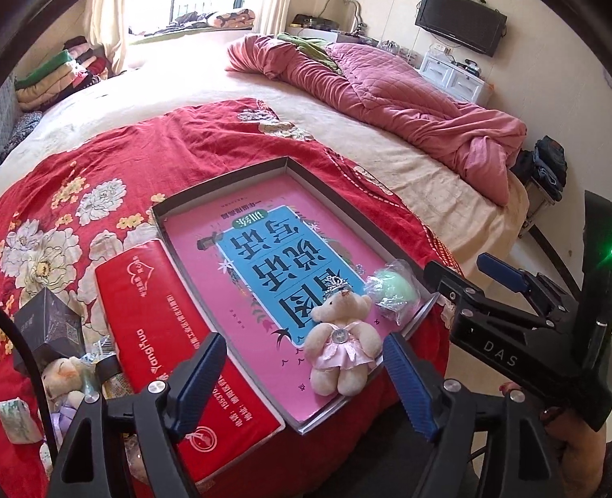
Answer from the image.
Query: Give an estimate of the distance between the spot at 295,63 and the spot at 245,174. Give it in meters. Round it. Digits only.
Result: 0.71
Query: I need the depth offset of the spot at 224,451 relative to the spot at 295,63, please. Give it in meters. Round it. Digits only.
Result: -0.64
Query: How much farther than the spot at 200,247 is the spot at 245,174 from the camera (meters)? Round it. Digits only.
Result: 0.07
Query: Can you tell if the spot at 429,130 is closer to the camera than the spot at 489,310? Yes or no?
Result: no
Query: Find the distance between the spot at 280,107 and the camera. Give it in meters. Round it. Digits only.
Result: 0.62
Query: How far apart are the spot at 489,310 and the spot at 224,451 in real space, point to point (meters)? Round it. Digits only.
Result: 0.17
